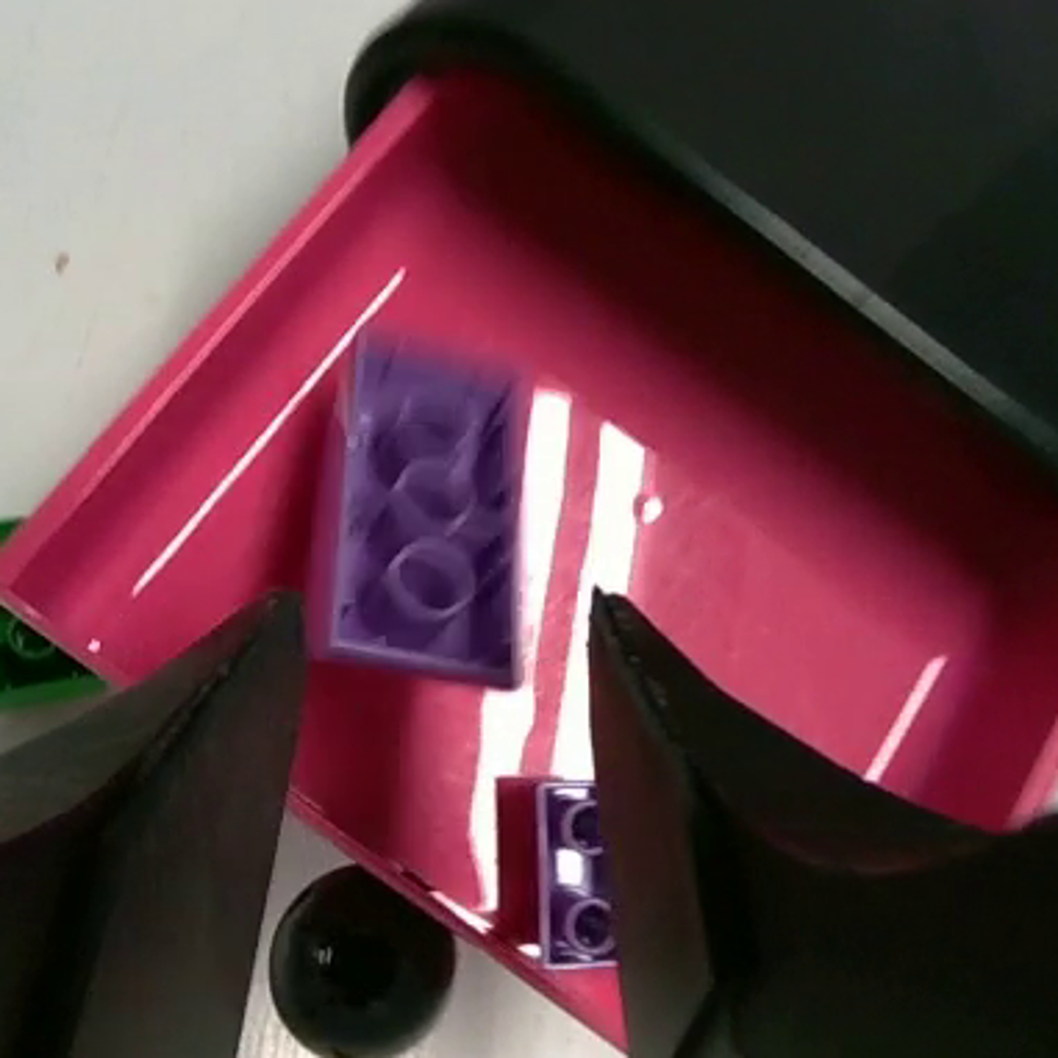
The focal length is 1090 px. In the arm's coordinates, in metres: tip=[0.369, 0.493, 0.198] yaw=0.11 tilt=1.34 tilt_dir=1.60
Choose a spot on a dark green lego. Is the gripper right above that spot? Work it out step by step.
Dark green lego: at (23, 673)
Where the gripper would land: (408, 654)
Offset right in the picture: about -0.066 m
Offset up in the picture: about 0.026 m
Picture right, in the arm's axes = (cos(yaw), sin(yaw)) = (cos(0.11), sin(0.11)) = (0.994, 0.110)
Picture up, in the arm's axes = (-sin(yaw), cos(yaw)) = (-0.110, 0.994)
Move = offset right * picture right + offset up * picture up = -0.066 * (0.994, 0.110) + 0.026 * (-0.110, 0.994) = (-0.068, 0.019) m
Goal = tip + move = (0.369, 0.493) + (-0.068, 0.019) = (0.301, 0.512) m
Length of the move = sqrt((-0.068)^2 + 0.019^2) = 0.071 m
Lined up (within 0.02 m)? 0.071 >= 0.02, so no
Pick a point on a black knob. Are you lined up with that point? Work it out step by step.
Black knob: at (362, 967)
Where the gripper would land: (408, 654)
Offset right in the picture: about 0.003 m
Offset up in the picture: about -0.043 m
Picture right, in the arm's axes = (cos(yaw), sin(yaw)) = (cos(0.11), sin(0.11)) = (0.994, 0.110)
Picture up, in the arm's axes = (-sin(yaw), cos(yaw)) = (-0.110, 0.994)
Move = offset right * picture right + offset up * picture up = 0.003 * (0.994, 0.110) + (-0.043) * (-0.110, 0.994) = (0.008, -0.042) m
Goal = tip + move = (0.369, 0.493) + (0.008, -0.042) = (0.377, 0.451) m
Length of the move = sqrt(0.008^2 + (-0.042)^2) = 0.043 m
Lined up (within 0.02 m)? 0.043 >= 0.02, so no
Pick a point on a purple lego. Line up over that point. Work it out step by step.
Purple lego: at (417, 537)
Where the gripper would land: (408, 654)
Offset right in the picture: about 0.000 m
Offset up in the picture: about 0.019 m
Picture right, in the arm's axes = (cos(yaw), sin(yaw)) = (cos(0.11), sin(0.11)) = (0.994, 0.110)
Picture up, in the arm's axes = (-sin(yaw), cos(yaw)) = (-0.110, 0.994)
Move = offset right * picture right + offset up * picture up = 0.000 * (0.994, 0.110) + 0.019 * (-0.110, 0.994) = (-0.002, 0.019) m
Goal = tip + move = (0.369, 0.493) + (-0.002, 0.019) = (0.367, 0.512) m
Length of the move = sqrt((-0.002)^2 + 0.019^2) = 0.019 m
Lined up to begin with (within 0.02 m)? 0.019 < 0.02, so yes
